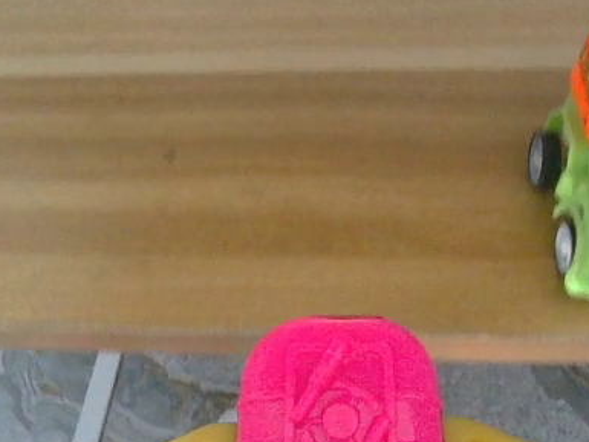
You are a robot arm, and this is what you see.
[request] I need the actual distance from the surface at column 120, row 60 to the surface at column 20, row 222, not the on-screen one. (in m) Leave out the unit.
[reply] 0.059
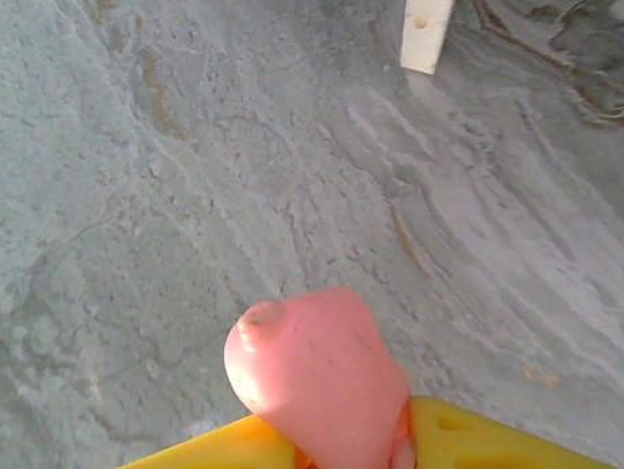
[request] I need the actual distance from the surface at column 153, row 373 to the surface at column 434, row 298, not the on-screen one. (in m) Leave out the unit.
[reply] 0.096
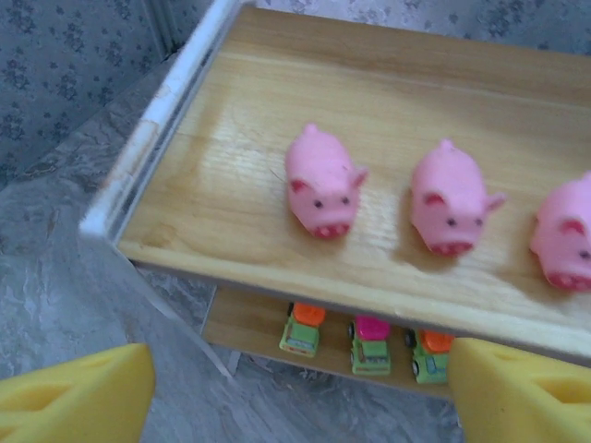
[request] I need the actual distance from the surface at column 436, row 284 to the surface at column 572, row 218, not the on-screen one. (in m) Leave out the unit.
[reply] 0.057
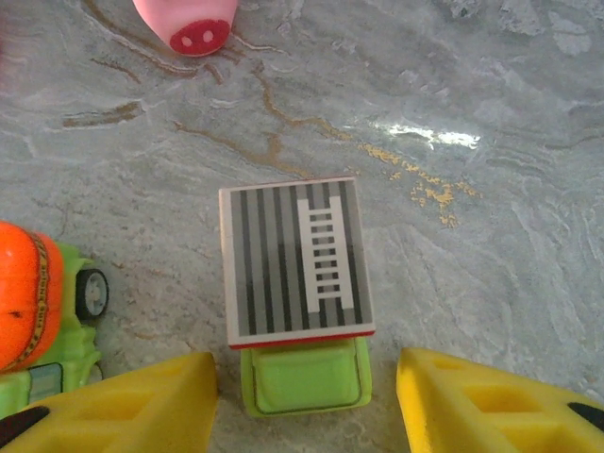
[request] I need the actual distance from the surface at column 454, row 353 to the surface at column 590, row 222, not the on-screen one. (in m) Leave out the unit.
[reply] 0.055
